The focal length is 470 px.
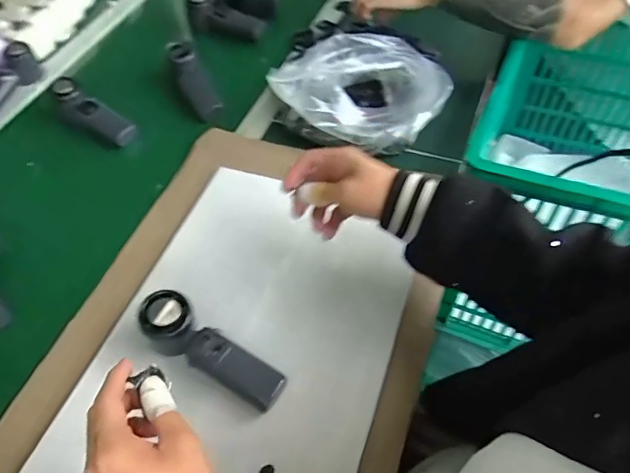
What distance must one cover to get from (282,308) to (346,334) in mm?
76

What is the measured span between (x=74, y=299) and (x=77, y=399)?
1.112 ft

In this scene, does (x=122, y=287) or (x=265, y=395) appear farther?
(x=122, y=287)

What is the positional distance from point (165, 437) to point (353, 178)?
0.283 m

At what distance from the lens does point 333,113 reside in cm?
64.4

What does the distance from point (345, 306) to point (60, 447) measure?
315 mm

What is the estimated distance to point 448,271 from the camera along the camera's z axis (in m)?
0.465

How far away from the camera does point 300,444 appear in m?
0.495

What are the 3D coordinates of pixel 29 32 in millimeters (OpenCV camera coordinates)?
(-542, -383, 896)

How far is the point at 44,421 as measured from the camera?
0.618 meters

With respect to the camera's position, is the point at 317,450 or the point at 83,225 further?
the point at 83,225

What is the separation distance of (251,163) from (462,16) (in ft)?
1.350

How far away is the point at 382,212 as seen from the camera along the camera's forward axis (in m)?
0.483

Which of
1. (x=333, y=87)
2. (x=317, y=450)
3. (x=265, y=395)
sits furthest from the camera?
(x=333, y=87)

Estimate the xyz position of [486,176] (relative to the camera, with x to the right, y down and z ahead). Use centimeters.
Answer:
(20.9, -7.2, 59.9)

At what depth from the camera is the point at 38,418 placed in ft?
2.018

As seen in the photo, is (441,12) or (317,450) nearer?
(317,450)

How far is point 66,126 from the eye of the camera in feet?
2.381

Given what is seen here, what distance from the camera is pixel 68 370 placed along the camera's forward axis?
2.149ft

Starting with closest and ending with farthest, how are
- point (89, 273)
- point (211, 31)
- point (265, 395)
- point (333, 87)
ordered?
point (265, 395) → point (333, 87) → point (89, 273) → point (211, 31)

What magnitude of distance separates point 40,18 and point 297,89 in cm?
59.2

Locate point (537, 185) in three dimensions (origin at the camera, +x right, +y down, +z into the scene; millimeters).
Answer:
(264, -59, 584)

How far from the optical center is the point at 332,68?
0.674 m
